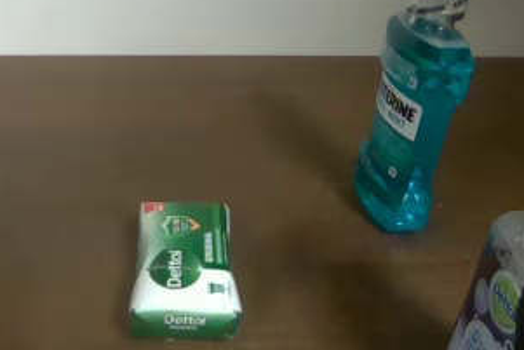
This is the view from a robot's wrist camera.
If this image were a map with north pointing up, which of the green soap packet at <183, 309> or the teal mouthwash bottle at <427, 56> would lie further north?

the teal mouthwash bottle

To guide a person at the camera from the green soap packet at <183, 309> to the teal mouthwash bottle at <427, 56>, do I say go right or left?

right

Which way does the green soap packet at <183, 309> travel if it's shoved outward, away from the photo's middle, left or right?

left

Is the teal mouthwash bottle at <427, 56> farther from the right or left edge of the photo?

left

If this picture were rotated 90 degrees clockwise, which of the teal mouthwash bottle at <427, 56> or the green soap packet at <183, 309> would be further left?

the green soap packet

